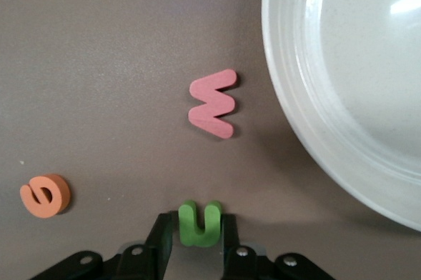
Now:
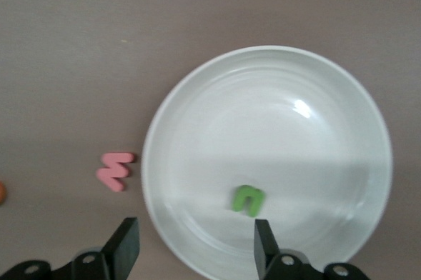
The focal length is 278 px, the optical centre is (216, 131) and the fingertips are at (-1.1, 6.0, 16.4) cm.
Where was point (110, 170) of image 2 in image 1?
[208, 107]
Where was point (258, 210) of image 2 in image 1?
out of view
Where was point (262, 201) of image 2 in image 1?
out of view
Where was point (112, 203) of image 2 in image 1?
[223, 161]
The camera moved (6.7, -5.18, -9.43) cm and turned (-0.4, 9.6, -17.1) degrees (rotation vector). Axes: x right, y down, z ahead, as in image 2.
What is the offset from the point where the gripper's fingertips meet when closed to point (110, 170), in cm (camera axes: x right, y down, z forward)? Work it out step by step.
Same point in image 1: (208, 107)
Lens distortion: small
Without the rotation = (208, 107) rotated by (0.4, -9.6, 17.1) degrees = (169, 96)
Parallax in y = 96 - 170 = -74 px
Pixels from centre = 96 - 131 = -35 px
Depth = (focal length * move down - pixels from centre * move ahead) / parallax = (278 * (-5.18) - (-35) * (-9.43)) / (-74) = (-1440.04 - 330.05) / (-74) = -1770.09 / (-74) = 23.9 cm
Right of the camera = (x - centre x) * depth / focal length = (110 - 216) * 23.9 / 278 = -9.1 cm
Down from the camera = (y - centre y) * depth / focal length = (170 - 131) * 23.9 / 278 = 3.4 cm
From the fingertips = (right, down, depth) - fingertips = (-9.1, 3.4, 23.9) - (-1.1, 6.0, 16.4) = (-8.0, -2.6, 7.5) cm
Is that point where the fingertips would close? no
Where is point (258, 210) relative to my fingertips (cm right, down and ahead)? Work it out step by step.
Same point in image 1: out of view, so can't triangulate
Depth ≈ 23.6 cm
Right of the camera = (x - centre x) * depth / focal length = (258 - 216) * 23.6 / 278 = 3.6 cm
Down from the camera = (y - centre y) * depth / focal length = (210 - 131) * 23.6 / 278 = 6.7 cm
From the fingertips = (right, down, depth) - fingertips = (3.6, 6.7, 23.6) - (-1.1, 6.0, 16.4) = (4.7, 0.7, 7.2) cm
Is that point where the fingertips would close? no
